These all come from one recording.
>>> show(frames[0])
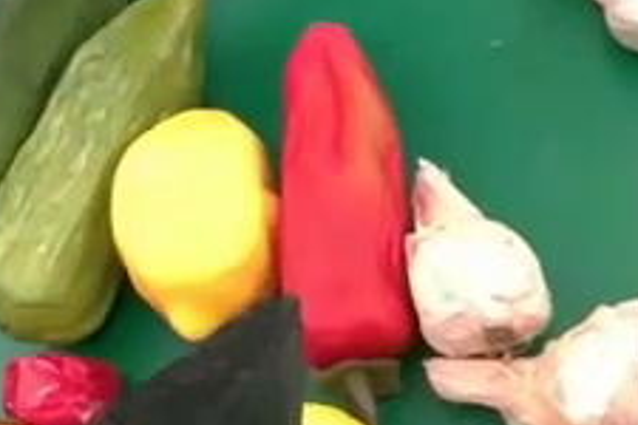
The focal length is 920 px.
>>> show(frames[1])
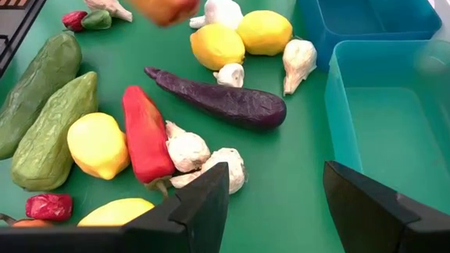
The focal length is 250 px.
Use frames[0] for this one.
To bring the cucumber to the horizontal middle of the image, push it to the right.
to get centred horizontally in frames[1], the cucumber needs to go right.
